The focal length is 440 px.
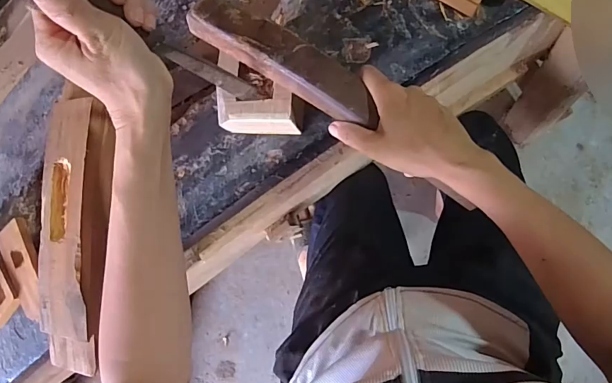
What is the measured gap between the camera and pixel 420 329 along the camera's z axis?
36.2 cm

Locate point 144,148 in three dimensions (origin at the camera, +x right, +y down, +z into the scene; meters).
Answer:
(-0.104, -0.030, 0.269)

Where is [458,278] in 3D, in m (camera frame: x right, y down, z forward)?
(0.177, 0.098, 0.474)

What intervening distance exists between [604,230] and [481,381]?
1097mm

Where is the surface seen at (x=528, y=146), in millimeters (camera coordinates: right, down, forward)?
(583, -130, 1039)

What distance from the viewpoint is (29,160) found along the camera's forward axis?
1.875 feet

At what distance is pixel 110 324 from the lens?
11.30 inches

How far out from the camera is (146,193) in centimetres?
28.0

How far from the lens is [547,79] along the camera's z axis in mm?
745

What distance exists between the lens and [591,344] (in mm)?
265

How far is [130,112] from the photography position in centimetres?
25.8

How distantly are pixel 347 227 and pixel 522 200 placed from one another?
1.057ft

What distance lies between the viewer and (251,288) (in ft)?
3.823

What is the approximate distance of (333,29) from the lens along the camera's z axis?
1.624 feet
